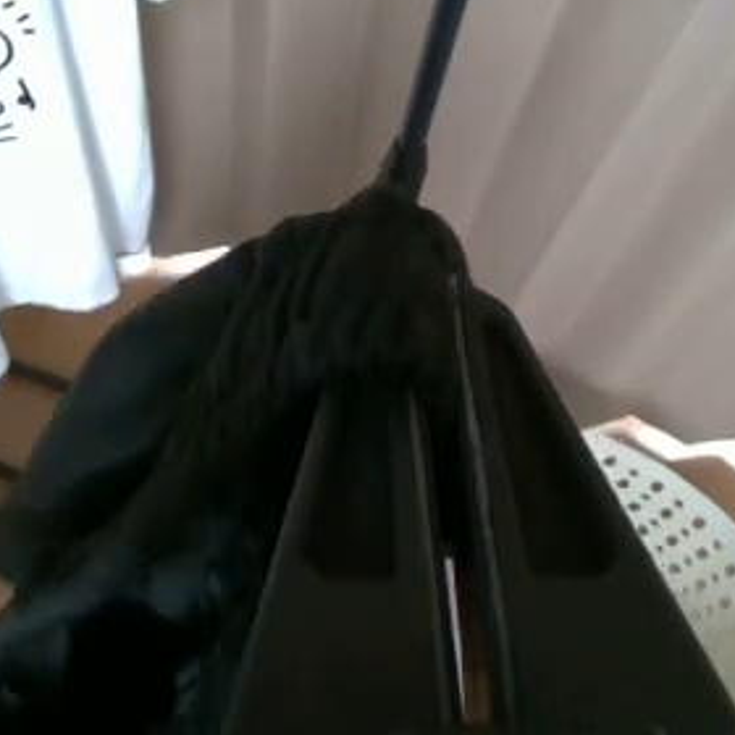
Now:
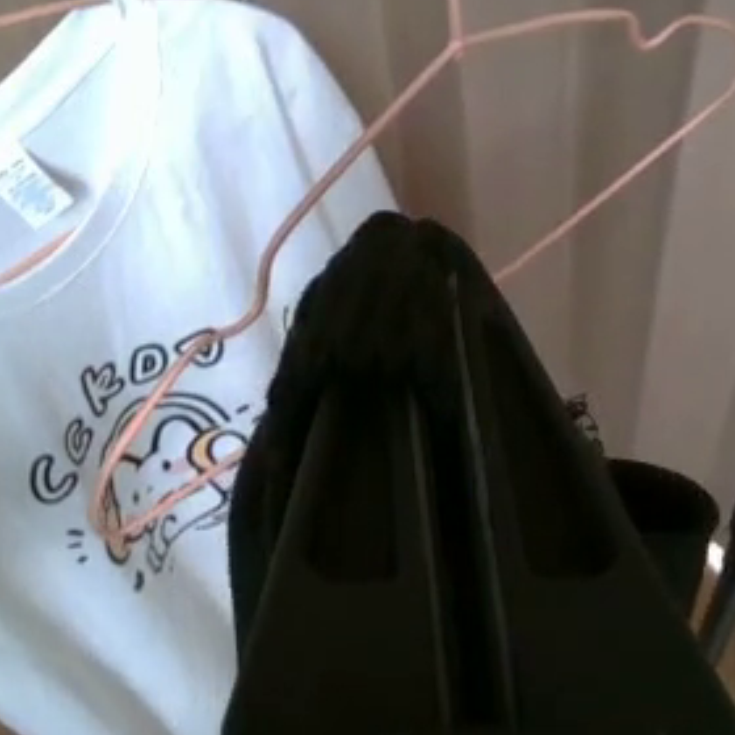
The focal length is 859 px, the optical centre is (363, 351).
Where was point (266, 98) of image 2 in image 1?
out of view
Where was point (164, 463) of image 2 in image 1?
out of view
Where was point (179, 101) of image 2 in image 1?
out of view
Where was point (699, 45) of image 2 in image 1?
out of view
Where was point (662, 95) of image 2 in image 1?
out of view
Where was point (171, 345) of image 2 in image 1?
out of view
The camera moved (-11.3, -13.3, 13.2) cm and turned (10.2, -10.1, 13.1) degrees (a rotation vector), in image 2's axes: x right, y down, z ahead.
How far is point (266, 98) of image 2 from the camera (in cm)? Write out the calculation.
In image 1: out of view, so can't triangulate
Estimated depth ≈ 51.0 cm
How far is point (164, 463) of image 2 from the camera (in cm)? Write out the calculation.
In image 1: out of view, so can't triangulate
Estimated depth ≈ 66.8 cm
